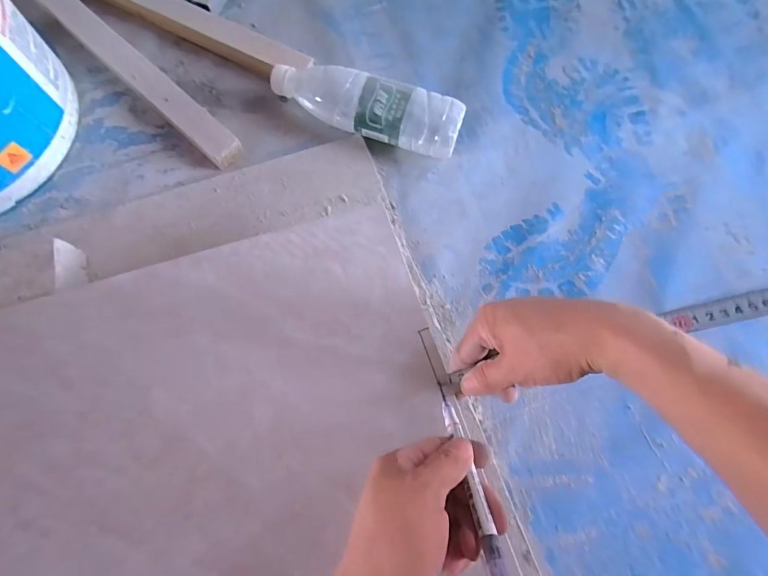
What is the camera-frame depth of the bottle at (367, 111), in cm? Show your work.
Edges: (270, 75), (458, 132)
Actual size across the view ≈ 23.1 cm
Size in pixels = √((458 − 270)² + (132 − 75)²) = 196 px
Focal length ≈ 390 px
Depth = focal length × actual size ÷ size in pixels = 390 × 23.1 ÷ 196 = 46.0 cm
